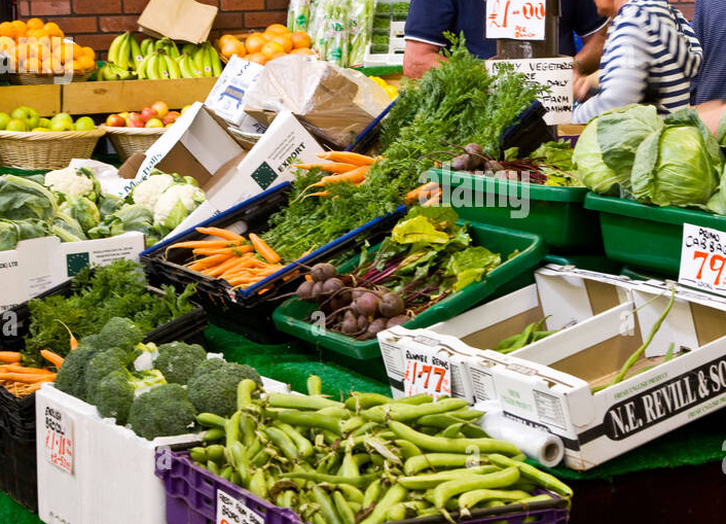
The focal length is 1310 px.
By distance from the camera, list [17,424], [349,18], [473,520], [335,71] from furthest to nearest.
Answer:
[349,18]
[335,71]
[17,424]
[473,520]

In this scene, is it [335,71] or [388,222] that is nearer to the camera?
[388,222]

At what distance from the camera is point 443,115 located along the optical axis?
12.2ft

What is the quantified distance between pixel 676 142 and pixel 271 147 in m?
1.86

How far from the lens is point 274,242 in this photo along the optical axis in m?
3.81

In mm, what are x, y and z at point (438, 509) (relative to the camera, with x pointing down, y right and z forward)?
(387, 119, 2059)

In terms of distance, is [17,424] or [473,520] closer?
[473,520]

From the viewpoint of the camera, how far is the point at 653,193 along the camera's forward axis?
2.71m

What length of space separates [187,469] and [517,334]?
951mm

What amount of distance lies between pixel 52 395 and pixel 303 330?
0.59 m

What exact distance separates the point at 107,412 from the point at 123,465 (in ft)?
0.53

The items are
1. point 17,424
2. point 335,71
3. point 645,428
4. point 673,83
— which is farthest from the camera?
point 335,71

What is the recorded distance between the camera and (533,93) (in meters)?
3.61

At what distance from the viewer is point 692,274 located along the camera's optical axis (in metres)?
2.67

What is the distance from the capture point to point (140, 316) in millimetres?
3524

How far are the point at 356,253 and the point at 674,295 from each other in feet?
3.45

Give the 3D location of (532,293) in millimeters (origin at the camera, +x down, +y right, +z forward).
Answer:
(74, 393, 3030)

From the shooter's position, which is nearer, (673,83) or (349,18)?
(673,83)

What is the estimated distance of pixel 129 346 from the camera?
3.13m

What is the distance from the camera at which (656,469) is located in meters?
2.52

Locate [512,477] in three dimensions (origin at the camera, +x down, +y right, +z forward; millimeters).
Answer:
(359, 250, 2181)

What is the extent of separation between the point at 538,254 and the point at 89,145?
13.4ft

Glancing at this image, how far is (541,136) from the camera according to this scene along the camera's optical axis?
142 inches
